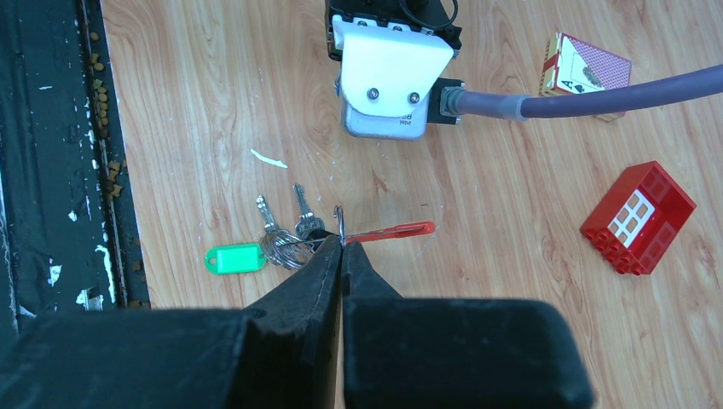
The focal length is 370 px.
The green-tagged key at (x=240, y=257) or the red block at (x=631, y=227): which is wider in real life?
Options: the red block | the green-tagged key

the red block

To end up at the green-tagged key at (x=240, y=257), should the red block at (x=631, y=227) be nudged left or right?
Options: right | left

left

